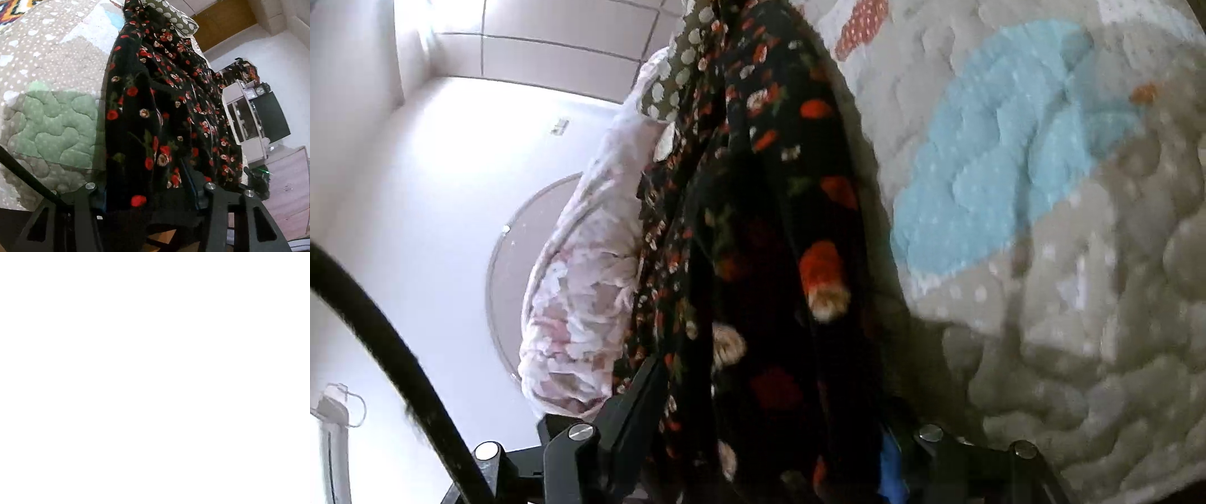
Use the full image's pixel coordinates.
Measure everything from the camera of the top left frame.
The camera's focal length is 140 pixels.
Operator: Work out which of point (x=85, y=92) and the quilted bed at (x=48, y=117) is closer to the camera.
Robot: the quilted bed at (x=48, y=117)
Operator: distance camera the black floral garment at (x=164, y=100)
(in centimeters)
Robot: 17 cm
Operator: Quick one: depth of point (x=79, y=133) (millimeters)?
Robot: 94 mm
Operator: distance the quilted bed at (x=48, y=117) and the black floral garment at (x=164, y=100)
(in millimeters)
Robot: 130 mm
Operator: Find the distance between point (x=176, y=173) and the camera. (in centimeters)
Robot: 16 cm
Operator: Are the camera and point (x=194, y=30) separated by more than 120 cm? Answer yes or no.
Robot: no
